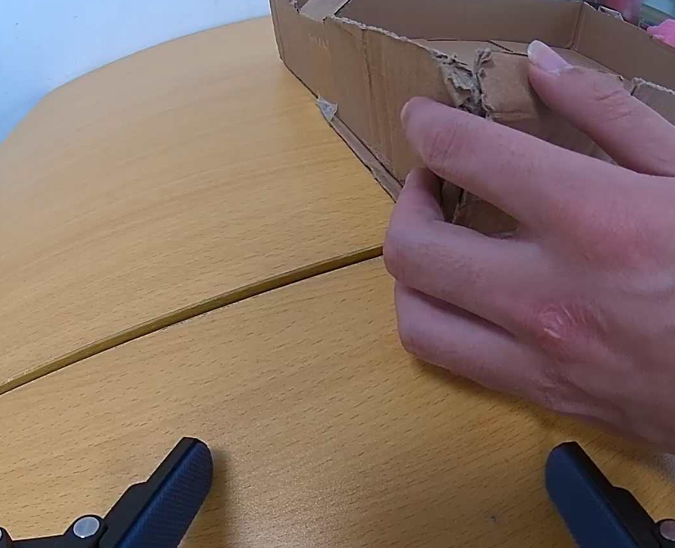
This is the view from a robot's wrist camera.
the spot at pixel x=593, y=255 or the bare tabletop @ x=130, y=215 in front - the spot at pixel x=593, y=255
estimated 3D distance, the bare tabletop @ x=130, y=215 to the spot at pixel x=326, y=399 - 15.7 cm
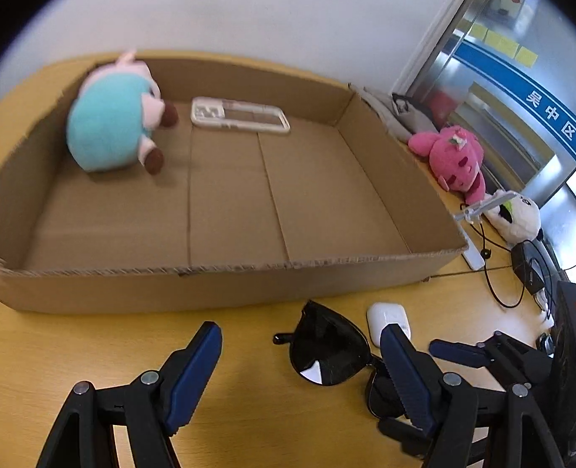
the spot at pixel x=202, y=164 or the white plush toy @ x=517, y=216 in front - the spot at pixel x=202, y=164
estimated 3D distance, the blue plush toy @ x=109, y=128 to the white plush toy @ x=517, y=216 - 74.4 cm
